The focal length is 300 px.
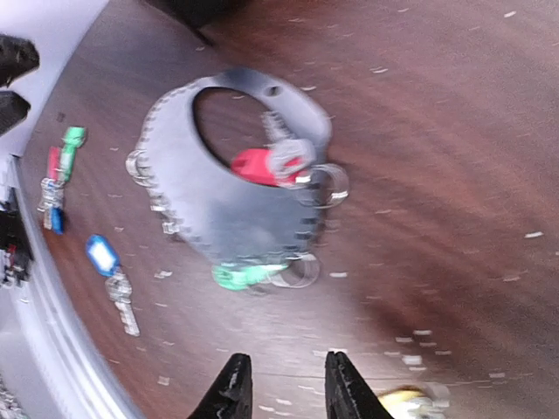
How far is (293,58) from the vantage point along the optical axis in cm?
19.1

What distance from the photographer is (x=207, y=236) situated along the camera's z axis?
187 millimetres

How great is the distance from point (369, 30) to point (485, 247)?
155 millimetres

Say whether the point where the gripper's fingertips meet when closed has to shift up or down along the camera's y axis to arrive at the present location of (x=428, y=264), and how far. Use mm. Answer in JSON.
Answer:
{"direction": "up", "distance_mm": 25}

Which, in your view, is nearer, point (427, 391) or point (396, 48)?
point (427, 391)

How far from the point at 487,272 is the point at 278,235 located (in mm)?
116

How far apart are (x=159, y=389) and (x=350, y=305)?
6.42 inches

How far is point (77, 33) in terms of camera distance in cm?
40.6

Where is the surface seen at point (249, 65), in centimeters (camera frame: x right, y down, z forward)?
(-2.5, -10.6, 20.6)

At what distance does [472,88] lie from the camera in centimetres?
14.0

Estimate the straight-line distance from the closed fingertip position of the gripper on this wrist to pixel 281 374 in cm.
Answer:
7.5

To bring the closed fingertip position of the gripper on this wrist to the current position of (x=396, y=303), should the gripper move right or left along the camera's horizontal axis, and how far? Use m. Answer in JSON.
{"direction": "right", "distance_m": 0.056}

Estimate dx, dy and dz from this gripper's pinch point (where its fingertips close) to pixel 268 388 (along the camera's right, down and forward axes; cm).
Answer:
(-1.0, 5.5, 6.3)

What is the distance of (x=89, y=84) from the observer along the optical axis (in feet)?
1.044

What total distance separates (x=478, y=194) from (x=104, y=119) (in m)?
0.344

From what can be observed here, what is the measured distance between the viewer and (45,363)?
0.260 meters

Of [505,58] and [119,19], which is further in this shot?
[119,19]

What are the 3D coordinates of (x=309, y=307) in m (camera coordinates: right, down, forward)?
(0.015, 0.055, 0.156)

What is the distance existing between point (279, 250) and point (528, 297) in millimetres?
140

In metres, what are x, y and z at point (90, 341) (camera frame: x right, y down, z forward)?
(-0.189, 0.133, 0.227)

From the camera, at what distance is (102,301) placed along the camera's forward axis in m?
0.225

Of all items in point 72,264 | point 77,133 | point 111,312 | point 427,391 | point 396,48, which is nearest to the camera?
point 427,391

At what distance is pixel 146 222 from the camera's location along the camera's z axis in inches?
8.52

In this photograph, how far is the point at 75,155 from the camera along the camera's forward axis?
29.1 cm

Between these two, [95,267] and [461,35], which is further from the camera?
[95,267]

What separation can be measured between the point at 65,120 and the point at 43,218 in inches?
5.49

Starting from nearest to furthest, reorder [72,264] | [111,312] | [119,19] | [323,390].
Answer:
[323,390]
[111,312]
[72,264]
[119,19]
